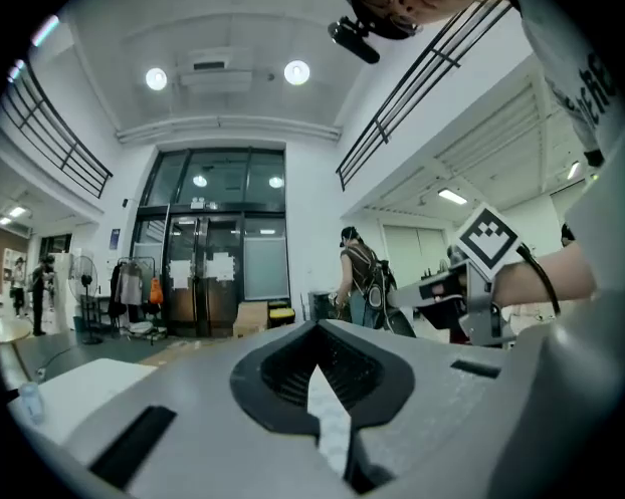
**Check: the spot at pixel (363, 227) nearer than 20 feet to camera? (Y/N)**
Y.

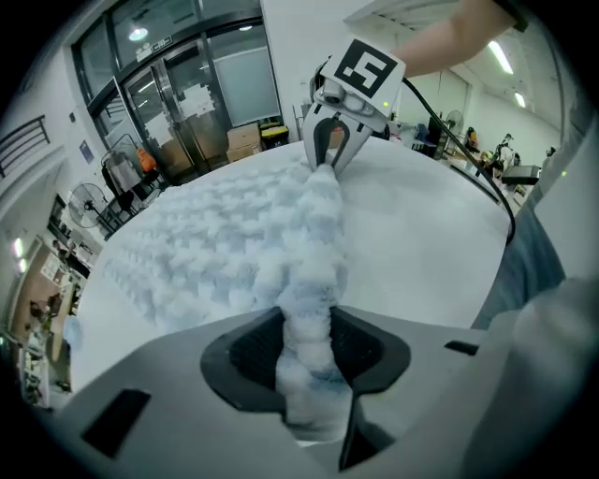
**Check: the spot at pixel (382, 243) nearer than 0.3 feet to camera? (Y/N)**
N.

